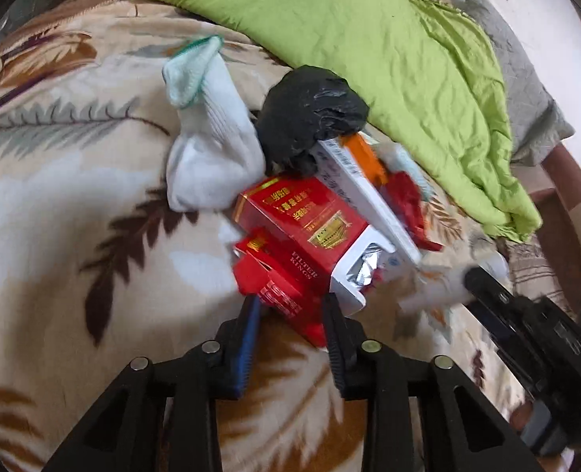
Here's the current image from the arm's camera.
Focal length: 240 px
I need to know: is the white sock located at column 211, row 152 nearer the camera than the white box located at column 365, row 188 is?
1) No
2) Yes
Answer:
2
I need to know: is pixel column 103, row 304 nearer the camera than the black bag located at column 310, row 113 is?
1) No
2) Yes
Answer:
2
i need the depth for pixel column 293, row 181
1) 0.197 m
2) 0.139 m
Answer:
2
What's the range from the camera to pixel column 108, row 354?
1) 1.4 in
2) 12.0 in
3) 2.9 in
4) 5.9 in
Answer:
3
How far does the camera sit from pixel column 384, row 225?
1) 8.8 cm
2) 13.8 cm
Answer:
2
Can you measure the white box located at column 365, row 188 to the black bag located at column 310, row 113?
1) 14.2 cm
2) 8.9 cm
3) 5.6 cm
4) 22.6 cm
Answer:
3
